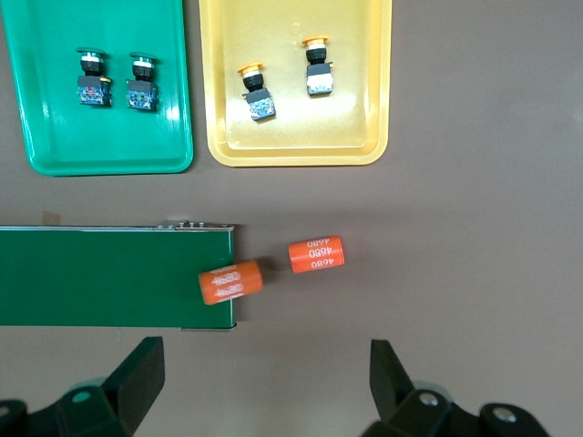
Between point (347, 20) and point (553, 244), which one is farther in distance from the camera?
point (553, 244)

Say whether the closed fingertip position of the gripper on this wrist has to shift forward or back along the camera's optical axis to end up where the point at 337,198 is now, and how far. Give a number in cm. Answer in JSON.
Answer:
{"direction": "forward", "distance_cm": 39.5}

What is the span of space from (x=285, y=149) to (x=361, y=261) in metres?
0.218

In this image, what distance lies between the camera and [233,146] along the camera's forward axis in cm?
54.4

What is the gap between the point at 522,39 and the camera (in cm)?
51.1

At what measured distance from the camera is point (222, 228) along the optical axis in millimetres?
502

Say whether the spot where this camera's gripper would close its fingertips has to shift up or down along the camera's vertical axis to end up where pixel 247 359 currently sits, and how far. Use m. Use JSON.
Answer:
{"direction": "down", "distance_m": 0.184}

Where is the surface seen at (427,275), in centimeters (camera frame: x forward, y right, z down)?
(58.1, 22.1, 9.2)

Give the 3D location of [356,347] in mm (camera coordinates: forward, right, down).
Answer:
(607, 108, 220)

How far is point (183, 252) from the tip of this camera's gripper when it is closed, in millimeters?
374

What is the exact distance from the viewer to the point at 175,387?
2.054 ft

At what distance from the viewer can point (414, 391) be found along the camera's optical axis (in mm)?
111

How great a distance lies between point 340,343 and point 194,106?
456 millimetres

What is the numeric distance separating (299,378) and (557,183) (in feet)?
1.745

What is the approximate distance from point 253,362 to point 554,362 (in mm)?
524

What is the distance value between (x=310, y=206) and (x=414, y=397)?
1.519 ft

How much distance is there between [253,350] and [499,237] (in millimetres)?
452

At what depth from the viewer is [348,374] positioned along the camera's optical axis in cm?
61.7

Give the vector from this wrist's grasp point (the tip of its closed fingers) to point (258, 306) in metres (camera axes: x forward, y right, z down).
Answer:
(0.431, -0.049, 0.086)

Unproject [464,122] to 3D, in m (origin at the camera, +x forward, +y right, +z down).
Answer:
(0.534, 0.260, -0.149)

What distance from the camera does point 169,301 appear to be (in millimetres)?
521

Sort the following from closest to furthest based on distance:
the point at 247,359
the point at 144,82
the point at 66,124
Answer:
the point at 144,82, the point at 66,124, the point at 247,359

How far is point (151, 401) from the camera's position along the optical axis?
0.453 ft

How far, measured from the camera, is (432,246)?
571 mm

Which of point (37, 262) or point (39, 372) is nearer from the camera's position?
point (37, 262)

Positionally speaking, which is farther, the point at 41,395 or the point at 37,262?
the point at 41,395

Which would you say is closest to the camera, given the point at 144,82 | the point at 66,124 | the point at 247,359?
the point at 144,82
